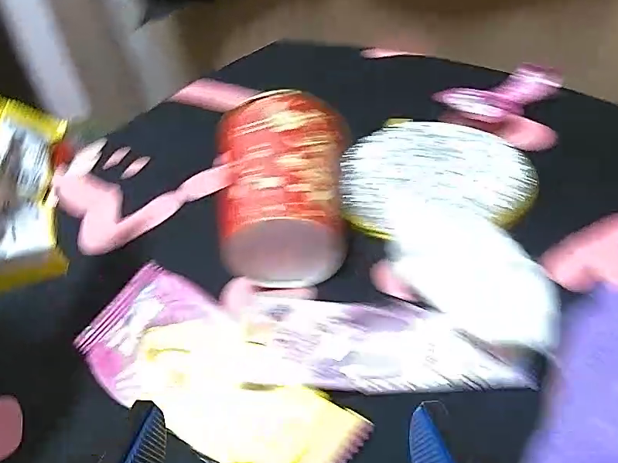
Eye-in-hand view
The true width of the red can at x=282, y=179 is 5.4 cm.
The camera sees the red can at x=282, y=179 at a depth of 20.1 cm.
